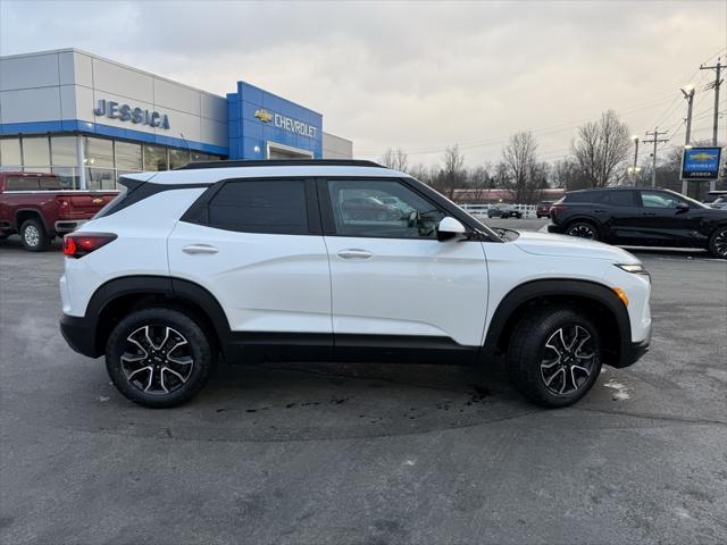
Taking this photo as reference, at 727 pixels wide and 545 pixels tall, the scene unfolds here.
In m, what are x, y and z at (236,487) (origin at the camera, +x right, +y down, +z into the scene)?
(-0.71, 1.20, 2.96)

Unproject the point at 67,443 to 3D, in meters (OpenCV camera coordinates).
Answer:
(-1.94, 1.12, 3.48)

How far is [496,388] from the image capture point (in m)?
4.38

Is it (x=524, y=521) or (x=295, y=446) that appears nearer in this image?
(x=524, y=521)

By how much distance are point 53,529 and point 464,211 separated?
311 cm

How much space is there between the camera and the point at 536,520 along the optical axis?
265 centimetres

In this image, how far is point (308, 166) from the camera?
3998 mm

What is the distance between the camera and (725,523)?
2602mm

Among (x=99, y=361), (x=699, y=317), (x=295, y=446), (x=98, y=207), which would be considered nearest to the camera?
(x=295, y=446)

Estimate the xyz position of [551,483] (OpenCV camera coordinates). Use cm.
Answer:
(106, 119, 298)

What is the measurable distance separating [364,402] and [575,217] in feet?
35.7

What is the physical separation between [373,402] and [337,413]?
1.08ft

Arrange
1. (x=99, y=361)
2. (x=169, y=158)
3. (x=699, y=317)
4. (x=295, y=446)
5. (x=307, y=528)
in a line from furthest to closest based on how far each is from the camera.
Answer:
(x=169, y=158), (x=699, y=317), (x=99, y=361), (x=295, y=446), (x=307, y=528)

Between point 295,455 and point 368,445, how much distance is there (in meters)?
0.47

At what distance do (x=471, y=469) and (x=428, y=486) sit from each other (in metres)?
0.33

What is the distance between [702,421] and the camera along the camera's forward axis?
3.75m

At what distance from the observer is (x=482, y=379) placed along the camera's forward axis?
4.59m

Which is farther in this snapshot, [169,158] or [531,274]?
[169,158]

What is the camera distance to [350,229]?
12.5ft

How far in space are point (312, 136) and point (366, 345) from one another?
36599 mm

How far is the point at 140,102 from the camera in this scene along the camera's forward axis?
2364 cm

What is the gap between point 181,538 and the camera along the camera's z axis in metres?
2.53

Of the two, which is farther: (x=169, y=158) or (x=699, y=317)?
(x=169, y=158)
